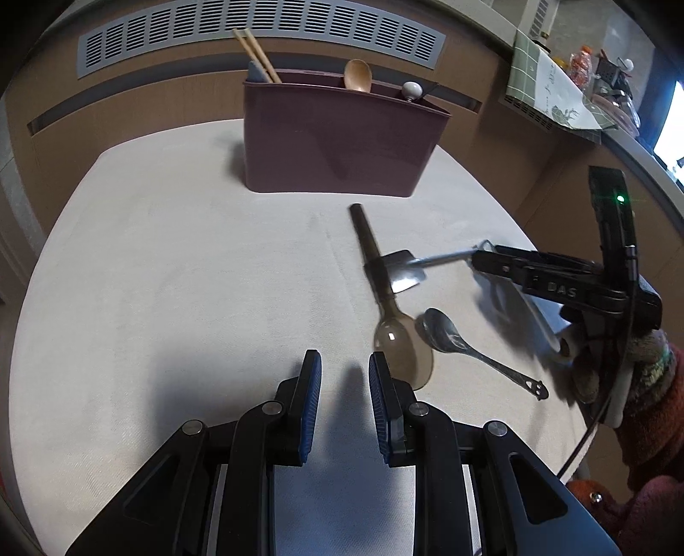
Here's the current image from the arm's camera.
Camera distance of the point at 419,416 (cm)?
~7.4cm

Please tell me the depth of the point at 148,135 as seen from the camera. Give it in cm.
~26.8cm

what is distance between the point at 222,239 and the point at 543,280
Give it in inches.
~9.1in

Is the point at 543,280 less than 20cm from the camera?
Yep

